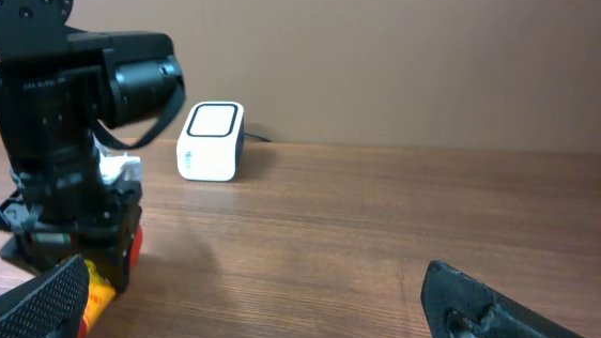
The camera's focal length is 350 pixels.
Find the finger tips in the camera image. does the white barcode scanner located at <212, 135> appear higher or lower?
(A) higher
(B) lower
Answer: A
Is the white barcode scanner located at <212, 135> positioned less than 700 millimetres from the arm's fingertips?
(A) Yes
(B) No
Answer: A
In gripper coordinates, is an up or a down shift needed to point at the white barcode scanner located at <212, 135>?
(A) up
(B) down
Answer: B
